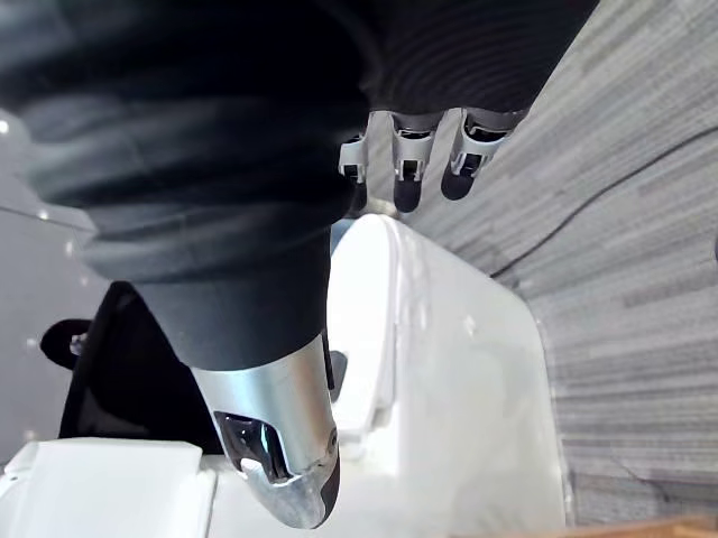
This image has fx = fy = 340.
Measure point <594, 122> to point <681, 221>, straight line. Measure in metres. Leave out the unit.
0.317
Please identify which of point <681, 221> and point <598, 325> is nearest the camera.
point <681, 221>
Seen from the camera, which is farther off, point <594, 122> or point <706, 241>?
point <594, 122>
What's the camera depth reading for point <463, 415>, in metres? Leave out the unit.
0.502
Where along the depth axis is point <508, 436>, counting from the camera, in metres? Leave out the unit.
0.538
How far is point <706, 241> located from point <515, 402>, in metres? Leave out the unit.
0.389
